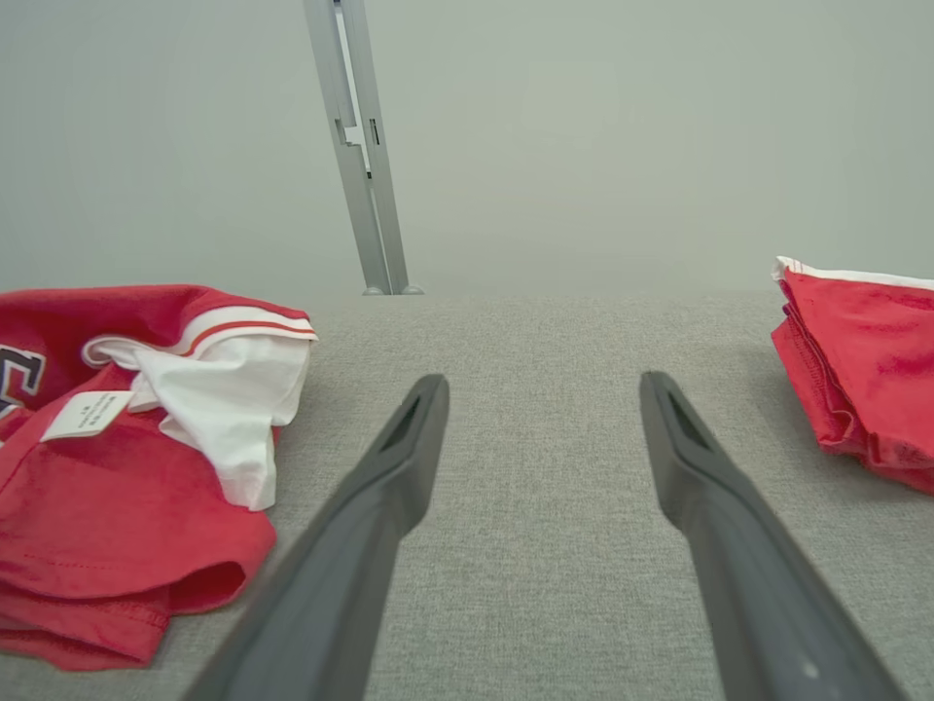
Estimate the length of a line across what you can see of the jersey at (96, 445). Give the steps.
Real size ≈ 16.5 cm
Edges: (52, 663), (130, 286)
Size in pixels = √((130 - 52)² + (663 - 286)²) = 385 px
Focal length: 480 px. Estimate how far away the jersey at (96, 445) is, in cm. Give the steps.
Distance from the camera = focal length × real size / size in pixels = 480 × 16.5 / 385 = 20.6 cm
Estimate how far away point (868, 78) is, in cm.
67.4
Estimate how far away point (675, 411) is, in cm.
9.3
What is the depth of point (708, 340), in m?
0.382
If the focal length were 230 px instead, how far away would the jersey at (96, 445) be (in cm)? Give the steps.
Distance from the camera = focal length × real size / size in pixels = 230 × 16.5 / 385 = 9.9 cm
